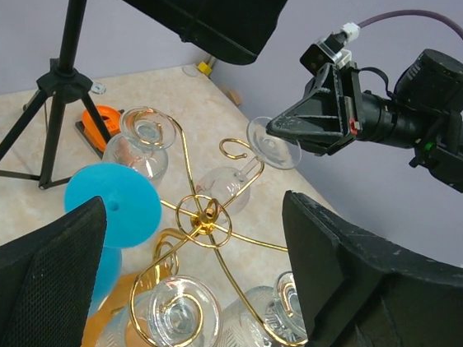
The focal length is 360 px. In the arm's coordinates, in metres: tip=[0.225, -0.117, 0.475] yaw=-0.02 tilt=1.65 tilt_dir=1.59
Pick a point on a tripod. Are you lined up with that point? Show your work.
Tripod: at (65, 85)
Where the gripper would land if lowered vertically: (129, 313)
Error right in the picture ≈ -0.111 m
Error up in the picture ≈ 0.285 m
Picture right, in the arm's axes = (cos(yaw), sin(yaw)) = (cos(-0.02), sin(-0.02)) = (1.000, -0.020)
Picture up, in the arm's axes = (-sin(yaw), cos(yaw)) = (0.020, 1.000)
Move = error right × picture right + error up × picture up = -0.111 × (1.000, -0.020) + 0.285 × (0.020, 1.000) = (-0.105, 0.287) m
Target = tip + move = (0.225, -0.117) + (-0.105, 0.287) = (0.120, 0.170) m
Length of the move = √((-0.105)² + 0.287²) = 0.306 m
Lined up (within 0.02 m)? 0.306 ≥ 0.02, so no
